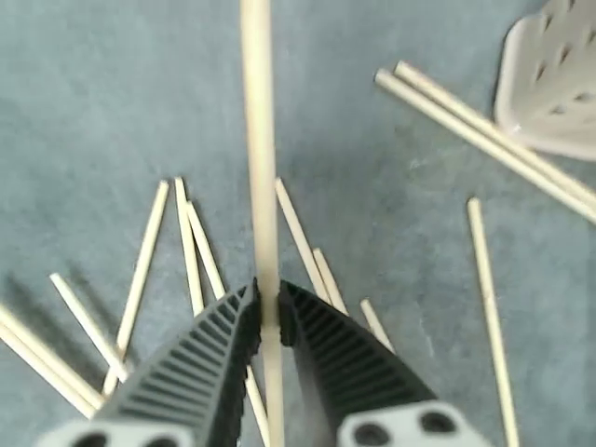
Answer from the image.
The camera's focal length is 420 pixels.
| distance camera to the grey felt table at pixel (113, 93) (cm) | 22.1 |
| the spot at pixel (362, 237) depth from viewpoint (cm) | 22.5 |
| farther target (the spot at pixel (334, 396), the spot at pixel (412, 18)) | spot at pixel (412, 18) |
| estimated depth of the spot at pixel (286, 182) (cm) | 22.3 |
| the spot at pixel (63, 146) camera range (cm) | 22.1 |
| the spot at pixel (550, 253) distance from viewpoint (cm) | 22.5 |
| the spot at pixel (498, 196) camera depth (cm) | 22.3 |
